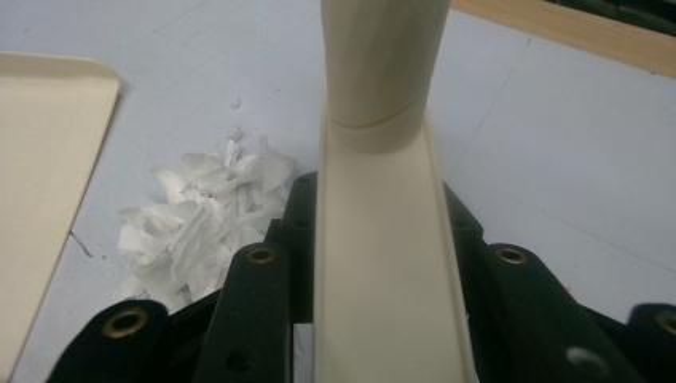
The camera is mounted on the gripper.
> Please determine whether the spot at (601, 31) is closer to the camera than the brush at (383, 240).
No.
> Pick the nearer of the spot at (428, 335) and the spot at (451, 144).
The spot at (428, 335).
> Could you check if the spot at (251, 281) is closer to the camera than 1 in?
No.
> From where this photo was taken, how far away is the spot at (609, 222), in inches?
6.6 in.
